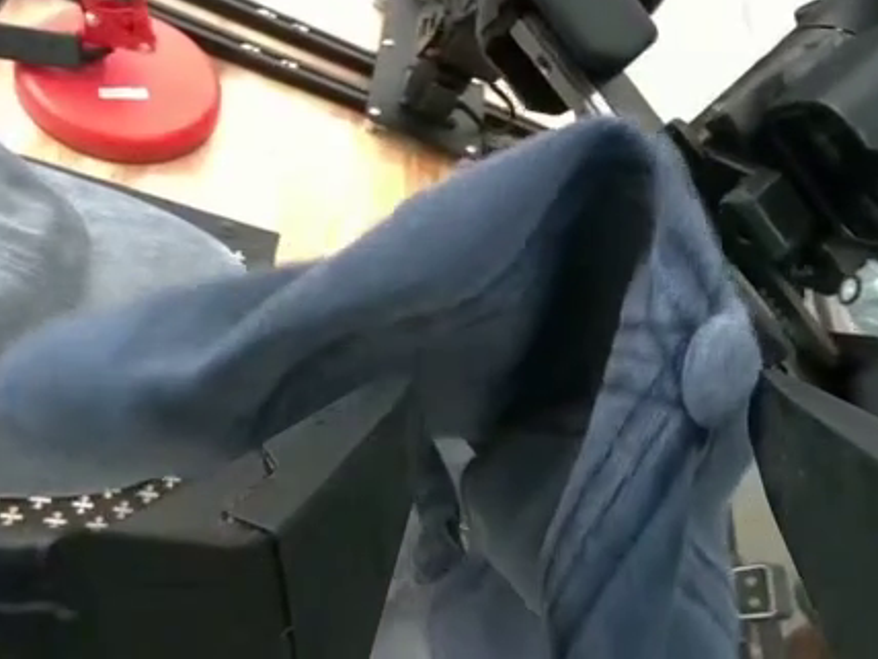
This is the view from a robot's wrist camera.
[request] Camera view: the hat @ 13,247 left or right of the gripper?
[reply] left
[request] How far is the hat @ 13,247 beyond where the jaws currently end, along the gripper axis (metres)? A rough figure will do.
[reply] 0.16
